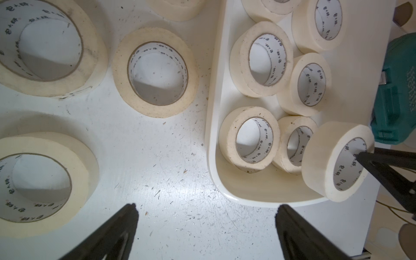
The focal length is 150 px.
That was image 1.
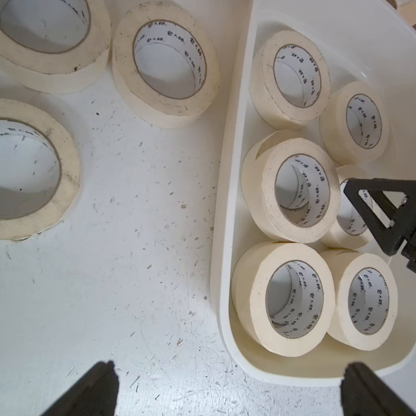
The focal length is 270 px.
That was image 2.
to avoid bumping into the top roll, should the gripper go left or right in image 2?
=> left
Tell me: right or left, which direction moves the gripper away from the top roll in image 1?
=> left
